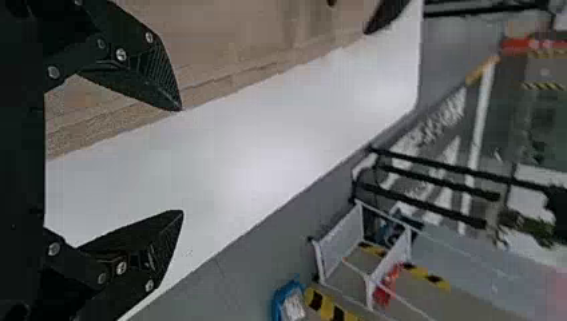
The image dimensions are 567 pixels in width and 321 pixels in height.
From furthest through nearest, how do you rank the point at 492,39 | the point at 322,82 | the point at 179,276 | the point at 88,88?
the point at 492,39 > the point at 322,82 > the point at 179,276 > the point at 88,88

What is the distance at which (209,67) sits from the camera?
322mm

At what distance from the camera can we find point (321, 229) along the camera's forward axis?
2.114m

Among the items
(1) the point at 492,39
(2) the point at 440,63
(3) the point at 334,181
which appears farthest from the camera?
(1) the point at 492,39

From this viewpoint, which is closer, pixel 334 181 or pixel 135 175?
pixel 135 175

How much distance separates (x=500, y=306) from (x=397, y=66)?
6.401 ft

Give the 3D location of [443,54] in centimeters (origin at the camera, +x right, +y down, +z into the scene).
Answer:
(164.6, -111.4, 305.3)

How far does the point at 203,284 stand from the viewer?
1455mm

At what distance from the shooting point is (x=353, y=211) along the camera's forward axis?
86.55 inches

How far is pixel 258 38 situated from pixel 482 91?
5.234 metres

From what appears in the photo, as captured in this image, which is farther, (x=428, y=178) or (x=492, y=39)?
(x=492, y=39)

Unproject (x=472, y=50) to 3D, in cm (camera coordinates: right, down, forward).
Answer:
(237.7, -140.5, 370.1)

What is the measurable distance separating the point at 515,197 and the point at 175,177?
37.395ft

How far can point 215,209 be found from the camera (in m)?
0.388

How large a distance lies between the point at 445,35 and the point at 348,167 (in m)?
1.970

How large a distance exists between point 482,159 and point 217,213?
6.661 meters

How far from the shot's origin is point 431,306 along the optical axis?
188.3cm

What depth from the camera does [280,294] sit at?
74.23 inches

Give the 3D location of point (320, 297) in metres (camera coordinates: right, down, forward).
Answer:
(0.231, 0.989, 2.067)

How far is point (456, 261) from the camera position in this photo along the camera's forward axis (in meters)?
2.097

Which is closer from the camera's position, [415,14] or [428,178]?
[415,14]

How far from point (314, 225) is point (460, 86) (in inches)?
116.77

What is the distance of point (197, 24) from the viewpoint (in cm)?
29.7
